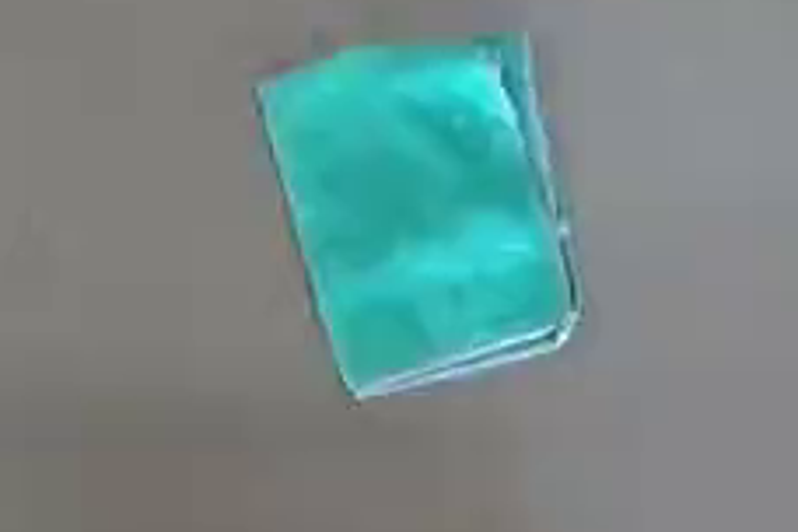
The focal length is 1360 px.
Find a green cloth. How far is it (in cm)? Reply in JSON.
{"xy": [414, 152], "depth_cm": 59.6}
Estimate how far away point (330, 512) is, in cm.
63.4
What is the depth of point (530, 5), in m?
0.60
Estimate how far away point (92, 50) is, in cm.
60.8
